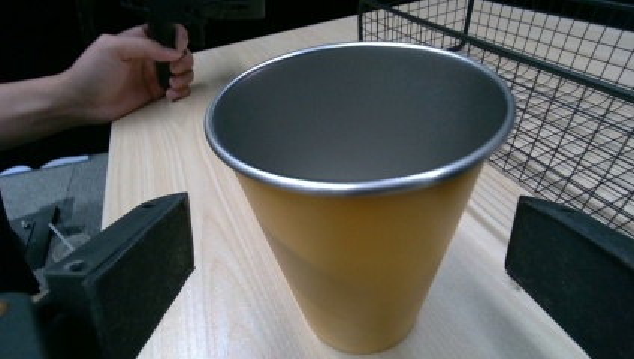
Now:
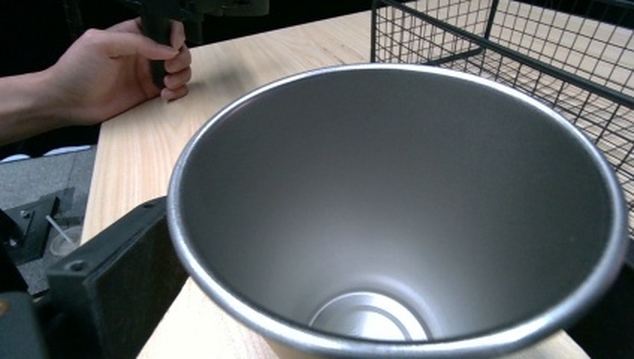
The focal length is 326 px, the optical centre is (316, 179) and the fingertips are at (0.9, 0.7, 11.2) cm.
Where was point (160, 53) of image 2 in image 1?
[166, 55]
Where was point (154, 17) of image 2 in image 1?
[161, 22]
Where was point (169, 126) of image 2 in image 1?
[175, 122]
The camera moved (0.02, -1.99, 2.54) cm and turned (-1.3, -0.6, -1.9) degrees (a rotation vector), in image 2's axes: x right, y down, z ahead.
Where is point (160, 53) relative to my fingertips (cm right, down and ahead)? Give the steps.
Match in image 1: (166, 55)
Lens distortion: small
Corrected for the turn = (166, 55) rotated by (1.3, 0.6, 1.9) degrees = (173, 42)
Disparity in x = 173 - 160 = 13 px
Pixels from centre = 173 - 316 = -143 px
Depth = (focal length · move right - pixels from centre · move ahead) / disparity = (326 · 0.02 - (-143) · 2.54) / 13 = (6.52 - (-363.22)) / 13 = 369.74 / 13 = 28.4 cm
Right of the camera = (x - centre x) · depth / focal length = (160 - 316) · 28.4 / 326 = -13.6 cm
Down from the camera = (y - centre y) · depth / focal length = (53 - 179) · 28.4 / 326 = -11.0 cm
From the fingertips = (right, down, depth) - fingertips = (-13.6, -11.0, 28.4) - (0.9, 0.7, 11.2) = (-14.5, -11.7, 17.2) cm
Between the fingers? no
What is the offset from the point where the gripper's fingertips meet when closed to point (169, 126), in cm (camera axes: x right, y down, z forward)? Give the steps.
Match in image 1: (175, 122)
Lens distortion: small
Corrected for the turn = (175, 122) rotated by (1.3, 0.6, 1.9) degrees = (181, 110)
Disparity in y = 110 - 126 = -16 px
Pixels from centre = 110 - 179 = -69 px
Depth = (focal length · move down - pixels from centre · move ahead) / disparity = (326 · (-1.99) - (-69) · 2.54) / (-16) = (-648.74 - (-175.26)) / (-16) = -473.48 / (-16) = 29.6 cm
Right of the camera = (x - centre x) · depth / focal length = (169 - 316) · 29.6 / 326 = -13.3 cm
Down from the camera = (y - centre y) · depth / focal length = (126 - 179) · 29.6 / 326 = -4.8 cm
From the fingertips = (right, down, depth) - fingertips = (-13.3, -4.8, 29.6) - (0.9, 0.7, 11.2) = (-14.2, -5.5, 18.4) cm
Between the fingers? no
